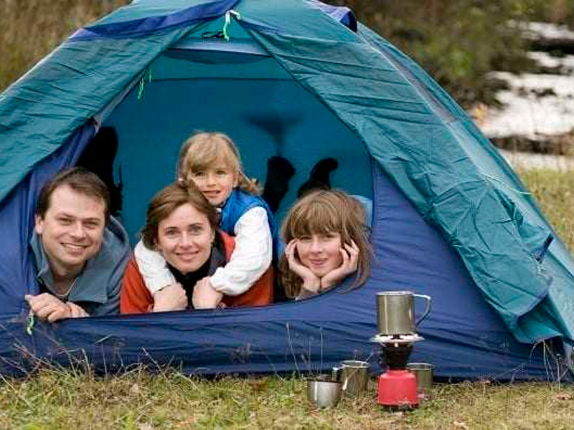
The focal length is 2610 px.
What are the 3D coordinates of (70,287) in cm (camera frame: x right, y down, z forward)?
(-76, 26, 921)

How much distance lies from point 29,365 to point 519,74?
877 inches

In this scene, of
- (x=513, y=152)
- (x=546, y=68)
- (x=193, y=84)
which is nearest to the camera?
(x=193, y=84)

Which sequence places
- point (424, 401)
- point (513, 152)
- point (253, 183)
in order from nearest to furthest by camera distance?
point (424, 401), point (253, 183), point (513, 152)

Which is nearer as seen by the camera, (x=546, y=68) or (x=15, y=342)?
(x=15, y=342)

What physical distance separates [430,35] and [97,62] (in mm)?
19579

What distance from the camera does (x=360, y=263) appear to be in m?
8.98

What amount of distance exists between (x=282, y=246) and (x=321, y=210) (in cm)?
77

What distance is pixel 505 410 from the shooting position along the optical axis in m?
8.26

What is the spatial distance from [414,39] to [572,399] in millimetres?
20193

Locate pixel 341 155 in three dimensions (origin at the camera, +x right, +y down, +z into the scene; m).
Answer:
(0.26, -0.28, 12.15)

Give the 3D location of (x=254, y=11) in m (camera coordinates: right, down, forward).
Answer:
(-0.12, -0.73, 9.31)

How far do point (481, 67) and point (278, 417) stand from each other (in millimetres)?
21180

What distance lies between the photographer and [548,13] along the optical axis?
99.8ft

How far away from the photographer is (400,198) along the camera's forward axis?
9.01 m

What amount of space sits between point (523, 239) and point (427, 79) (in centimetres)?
241

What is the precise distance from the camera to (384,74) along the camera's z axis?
30.3 feet

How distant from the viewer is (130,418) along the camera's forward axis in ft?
25.9

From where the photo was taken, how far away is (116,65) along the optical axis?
9.17m

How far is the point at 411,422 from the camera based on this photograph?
8.02m

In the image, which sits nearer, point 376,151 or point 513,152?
point 376,151

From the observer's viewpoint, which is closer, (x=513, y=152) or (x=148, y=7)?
(x=148, y=7)

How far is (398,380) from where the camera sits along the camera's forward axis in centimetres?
814
